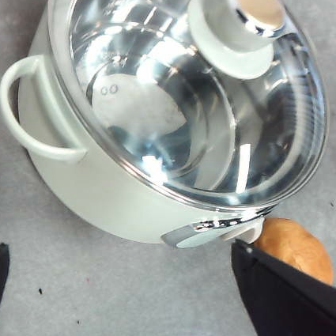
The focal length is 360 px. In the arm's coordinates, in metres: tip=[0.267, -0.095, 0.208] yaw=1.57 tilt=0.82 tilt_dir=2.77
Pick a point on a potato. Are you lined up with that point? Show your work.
Potato: at (296, 246)
Where the gripper would land if it went straight down: (38, 296)
Offset right in the image ≈ 0.239 m
Offset up in the image ≈ 0.046 m
Image right, in the arm's axes = (cos(yaw), sin(yaw)) = (cos(1.57), sin(1.57)) = (0.001, 1.000)
Image up, in the arm's axes = (-sin(yaw), cos(yaw)) = (-1.000, 0.001)
Move = offset right × image right + offset up × image up = 0.239 × (0.001, 1.000) + 0.046 × (-1.000, 0.001) = (-0.046, 0.239) m
Goal = tip + move = (0.267, -0.095) + (-0.046, 0.239) = (0.221, 0.144) m
Distance to move = √((-0.046)² + 0.239²) = 0.243 m
Lined up (within 0.02 m)? 0.243 ≥ 0.02, so no
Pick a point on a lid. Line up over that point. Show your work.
Lid: at (178, 109)
Where the gripper would land if it went straight down: (38, 296)
Offset right in the image ≈ 0.137 m
Offset up in the image ≈ 0.202 m
Image right, in the arm's axes = (cos(yaw), sin(yaw)) = (cos(1.57), sin(1.57)) = (0.001, 1.000)
Image up, in the arm's axes = (-sin(yaw), cos(yaw)) = (-1.000, 0.001)
Move = offset right × image right + offset up × image up = 0.137 × (0.001, 1.000) + 0.202 × (-1.000, 0.001) = (-0.202, 0.137) m
Goal = tip + move = (0.267, -0.095) + (-0.202, 0.137) = (0.065, 0.042) m
Distance to move = √((-0.202)² + 0.137²) = 0.244 m
Already lined up (within 0.02 m)? 0.244 ≥ 0.02, so no
